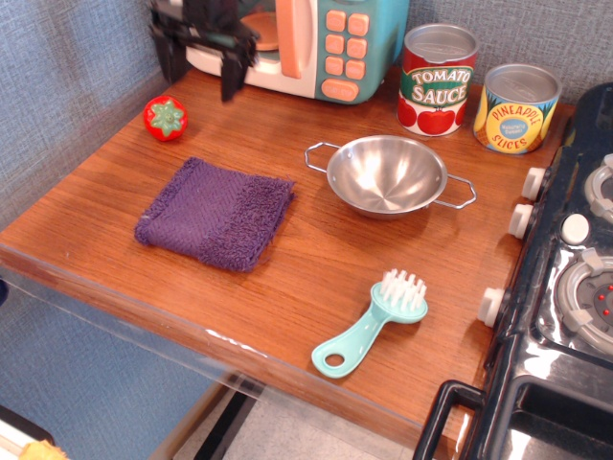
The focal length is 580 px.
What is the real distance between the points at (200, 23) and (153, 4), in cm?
5.2
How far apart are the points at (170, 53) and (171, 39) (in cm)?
1.1
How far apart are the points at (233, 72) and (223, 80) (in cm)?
1.4
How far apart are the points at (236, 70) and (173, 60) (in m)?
0.066
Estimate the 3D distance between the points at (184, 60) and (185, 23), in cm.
5.5
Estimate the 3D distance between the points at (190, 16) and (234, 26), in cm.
3.5
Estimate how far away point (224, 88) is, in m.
0.491
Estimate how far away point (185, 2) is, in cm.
45.7
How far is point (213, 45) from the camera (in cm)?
48.2
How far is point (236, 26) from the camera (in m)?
0.472
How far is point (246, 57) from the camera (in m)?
0.475
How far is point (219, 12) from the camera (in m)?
0.466
